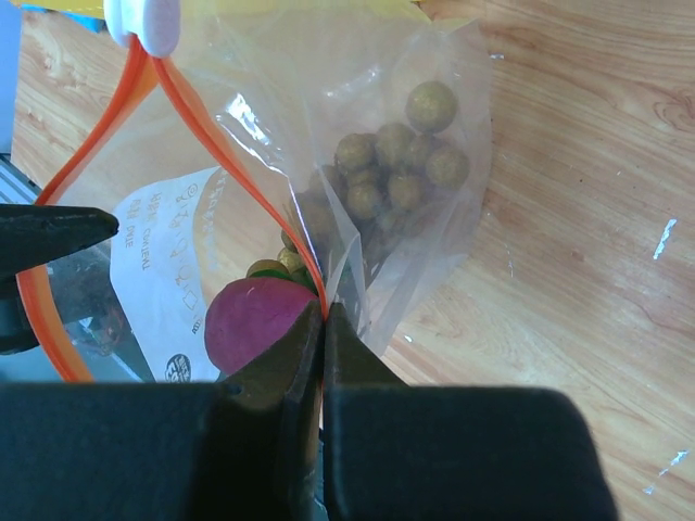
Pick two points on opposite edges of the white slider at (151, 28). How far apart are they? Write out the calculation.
Physical span ~ 1.5 cm
Endpoints: (109, 28), (179, 28)
Span in the image = 179 - 109 = 70 px
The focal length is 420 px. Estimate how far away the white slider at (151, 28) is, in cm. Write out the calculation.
Distance = focal length * physical span / span in the image = 420 * 1.5 / 70 = 9.0 cm
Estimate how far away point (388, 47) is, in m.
0.317
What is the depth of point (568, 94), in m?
0.264
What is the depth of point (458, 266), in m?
0.317
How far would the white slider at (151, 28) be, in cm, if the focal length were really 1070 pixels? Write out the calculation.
Distance = focal length * physical span / span in the image = 1070 * 1.5 / 70 = 22.9 cm
